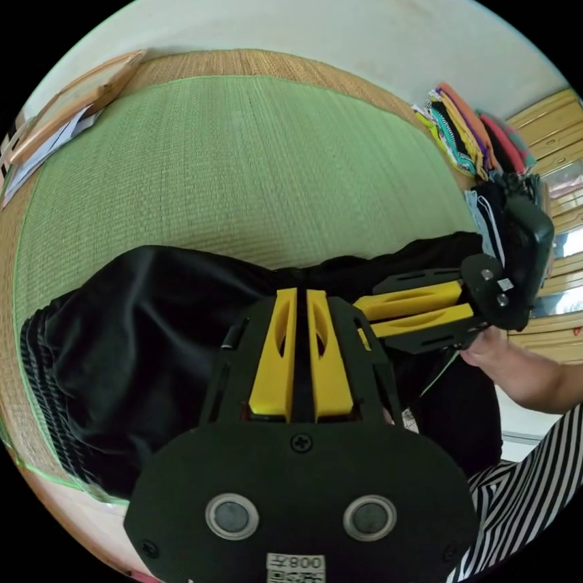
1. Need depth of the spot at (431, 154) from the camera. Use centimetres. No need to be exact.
34cm
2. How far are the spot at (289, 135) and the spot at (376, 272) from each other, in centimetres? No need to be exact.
20cm
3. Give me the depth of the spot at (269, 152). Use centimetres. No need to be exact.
18cm
